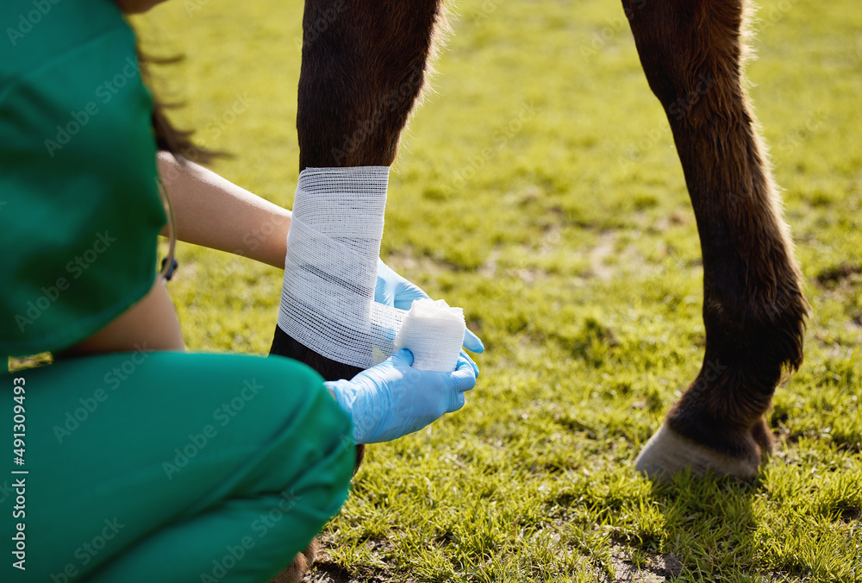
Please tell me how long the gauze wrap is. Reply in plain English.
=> In the real world, the longest dimension of the gauze wrap is about 0.214 m.
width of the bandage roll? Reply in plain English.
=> To grasp the bandage roll, the gripper must open about 0.071 m.
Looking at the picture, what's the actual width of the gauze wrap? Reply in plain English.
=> The estimated width of the gauze wrap is 0.105 m.
